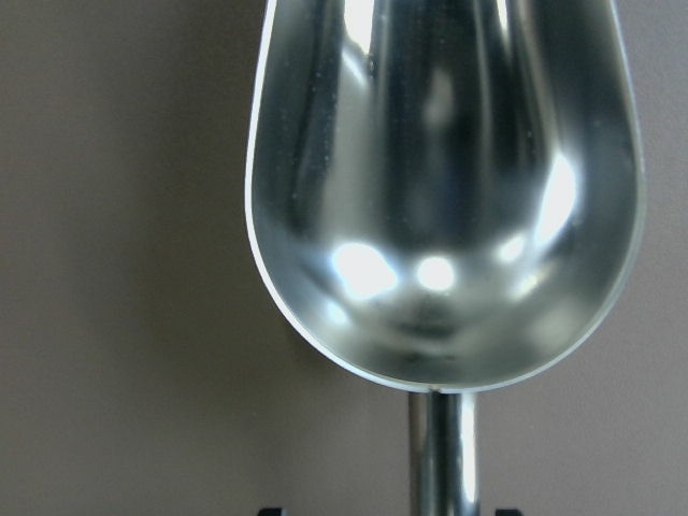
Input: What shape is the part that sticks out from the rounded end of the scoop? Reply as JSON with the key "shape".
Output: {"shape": "cylindrical"}
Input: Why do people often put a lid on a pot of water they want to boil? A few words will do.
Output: To keep the heat in
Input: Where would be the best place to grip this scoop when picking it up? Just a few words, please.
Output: By its handle
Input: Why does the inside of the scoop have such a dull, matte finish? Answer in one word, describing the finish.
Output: Shiny
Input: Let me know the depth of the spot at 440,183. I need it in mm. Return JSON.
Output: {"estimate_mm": 139}
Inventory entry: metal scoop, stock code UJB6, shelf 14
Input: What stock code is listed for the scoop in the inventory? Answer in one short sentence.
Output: The scoop's stock code is UJB6.
